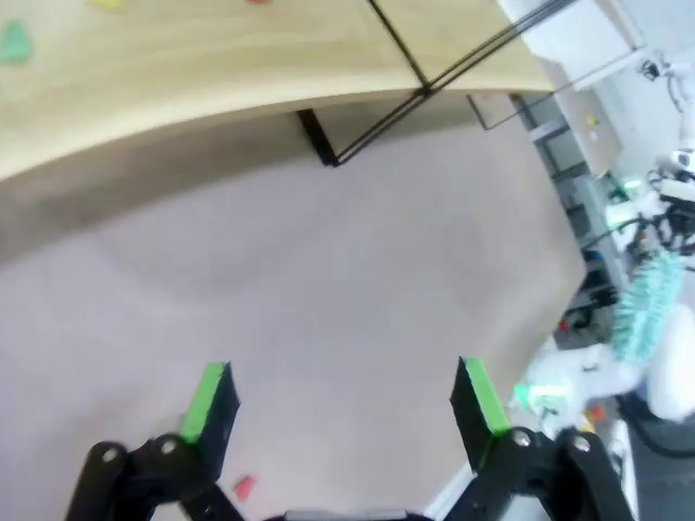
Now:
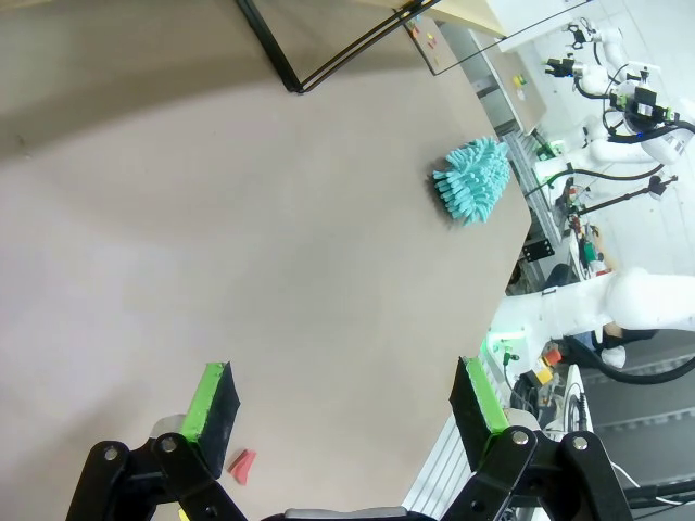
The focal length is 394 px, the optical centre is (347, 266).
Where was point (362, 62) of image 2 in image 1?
[406, 125]
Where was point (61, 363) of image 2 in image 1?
[109, 391]
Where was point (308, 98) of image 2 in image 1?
[344, 168]
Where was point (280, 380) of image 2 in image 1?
[288, 423]
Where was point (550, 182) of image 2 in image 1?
[619, 229]
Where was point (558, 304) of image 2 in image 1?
[601, 362]
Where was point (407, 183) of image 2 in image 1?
[441, 247]
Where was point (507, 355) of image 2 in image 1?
[546, 409]
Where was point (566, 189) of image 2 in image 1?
[636, 235]
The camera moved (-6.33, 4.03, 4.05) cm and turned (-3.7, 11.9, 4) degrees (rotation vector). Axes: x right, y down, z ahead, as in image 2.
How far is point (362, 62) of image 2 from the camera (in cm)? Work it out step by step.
In image 1: (406, 125)
Lens distortion: too large to triangulate
Depth by eye ≈ 49.3 cm
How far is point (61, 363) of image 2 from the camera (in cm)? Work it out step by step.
In image 1: (109, 391)
Lens distortion: too large to triangulate
Depth by eye ≈ 18.0 cm
